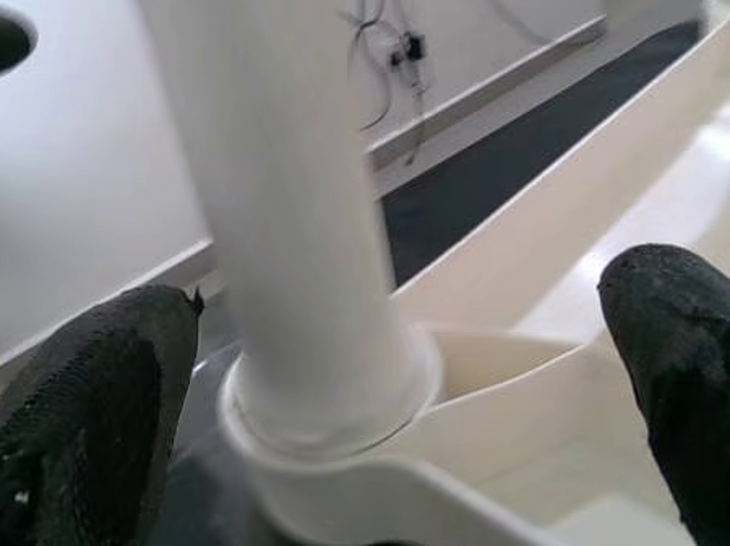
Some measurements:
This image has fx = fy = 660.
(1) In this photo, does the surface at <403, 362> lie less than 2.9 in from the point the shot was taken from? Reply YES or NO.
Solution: NO
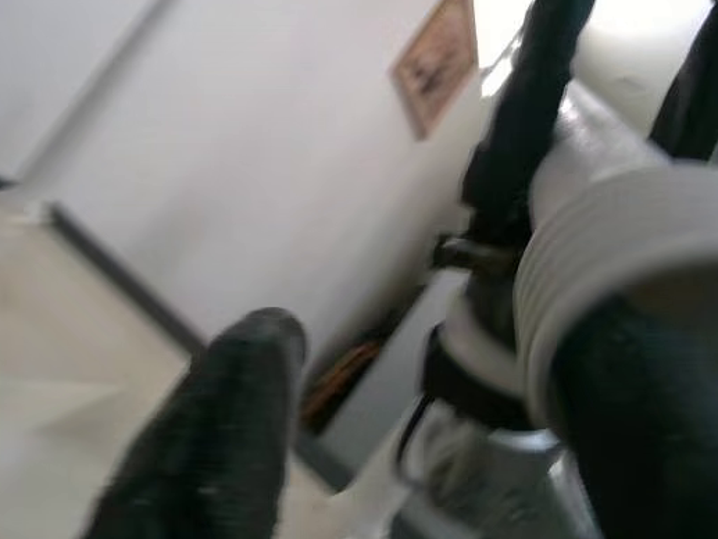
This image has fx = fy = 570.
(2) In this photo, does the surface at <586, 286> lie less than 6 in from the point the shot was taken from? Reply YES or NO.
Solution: YES
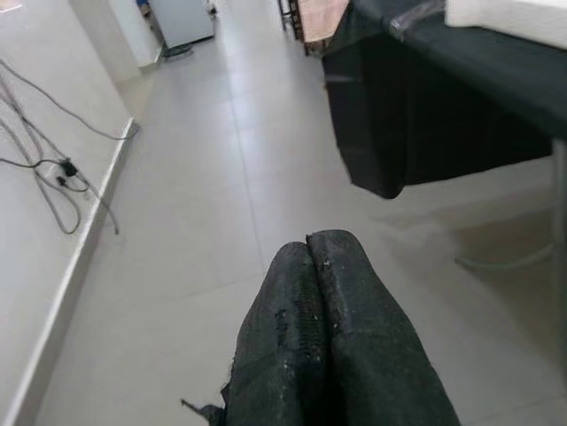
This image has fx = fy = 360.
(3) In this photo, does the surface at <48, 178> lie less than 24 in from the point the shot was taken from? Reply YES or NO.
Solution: NO
